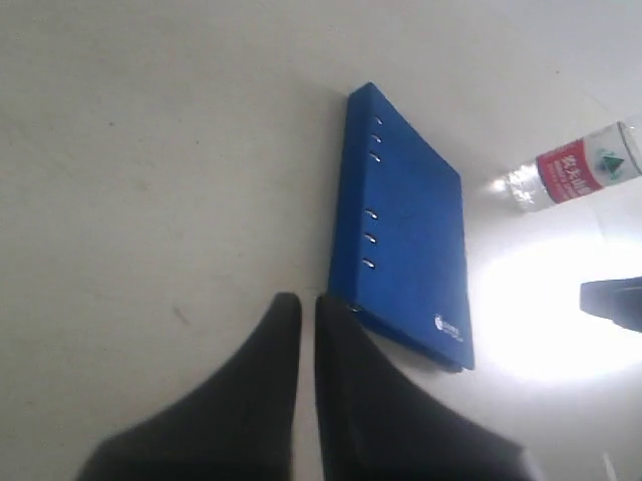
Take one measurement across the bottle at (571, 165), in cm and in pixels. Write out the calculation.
Real size ≈ 5.8 cm
Edge pixels: (564, 145), (582, 195)
Size in pixels = sqrt((582 - 564)^2 + (195 - 145)^2) = 53 px
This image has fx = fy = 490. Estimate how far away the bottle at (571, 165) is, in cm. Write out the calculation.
Distance from the camera = focal length * real size / size in pixels = 490 * 5.8 / 53 = 53.6 cm
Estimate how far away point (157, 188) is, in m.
0.251
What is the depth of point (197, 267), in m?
0.250
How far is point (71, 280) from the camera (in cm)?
20.7
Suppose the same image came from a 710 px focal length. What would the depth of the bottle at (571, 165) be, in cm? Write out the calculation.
Distance from the camera = focal length * real size / size in pixels = 710 * 5.8 / 53 = 77.7 cm
